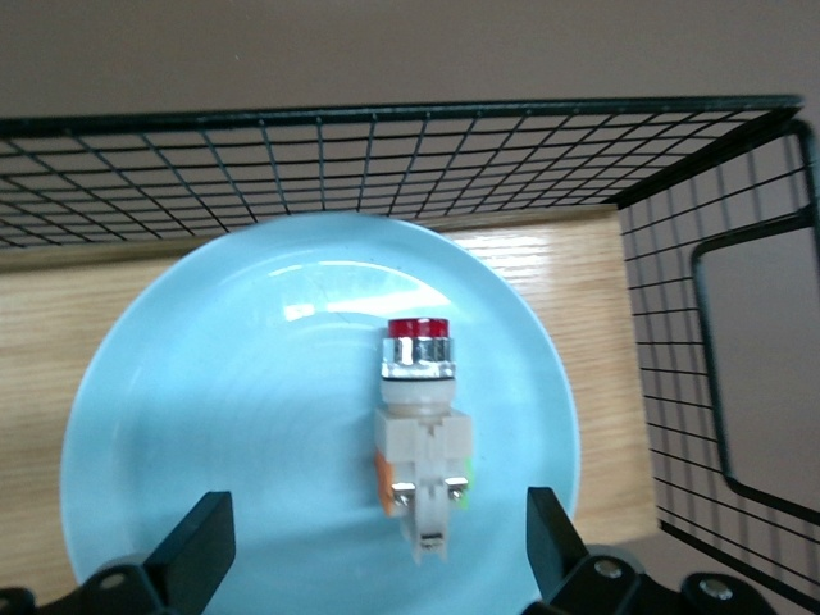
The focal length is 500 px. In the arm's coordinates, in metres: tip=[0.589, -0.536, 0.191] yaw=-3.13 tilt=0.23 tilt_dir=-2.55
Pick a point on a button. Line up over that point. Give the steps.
Button: at (419, 434)
Spot straight below the gripper: (368, 461)
Error right in the image ~ 0.017 m
Error up in the image ~ 0.017 m
Image right, in the arm's axes = (cos(yaw), sin(yaw)) = (cos(-3.13), sin(-3.13)) = (-1.000, -0.012)
Image up, in the arm's axes = (-sin(yaw), cos(yaw)) = (0.012, -1.000)
Move = error right * image right + error up * image up = 0.017 * (-1.000, -0.012) + 0.017 * (0.012, -1.000) = (-0.017, -0.017) m
New position = tip + move = (0.589, -0.536) + (-0.017, -0.017) = (0.572, -0.553) m
Distance to move = sqrt((-0.017)**2 + (-0.017)**2) = 0.024 m
Lined up already (within 0.02 m)? 0.024 >= 0.02, so no
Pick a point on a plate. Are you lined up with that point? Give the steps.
Plate: at (231, 409)
Spot straight below the gripper: (368, 461)
Error right in the image ~ -0.058 m
Error up in the image ~ 0.025 m
Image right, in the arm's axes = (cos(yaw), sin(yaw)) = (cos(-3.13), sin(-3.13)) = (-1.000, -0.012)
Image up, in the arm's axes = (-sin(yaw), cos(yaw)) = (0.012, -1.000)
Move = error right * image right + error up * image up = -0.058 * (-1.000, -0.012) + 0.025 * (0.012, -1.000) = (0.058, -0.024) m
New position = tip + move = (0.589, -0.536) + (0.058, -0.024) = (0.647, -0.560) m
Distance to move = sqrt(0.058**2 + (-0.024)**2) = 0.063 m
Lined up (within 0.02 m)? 0.063 >= 0.02, so no
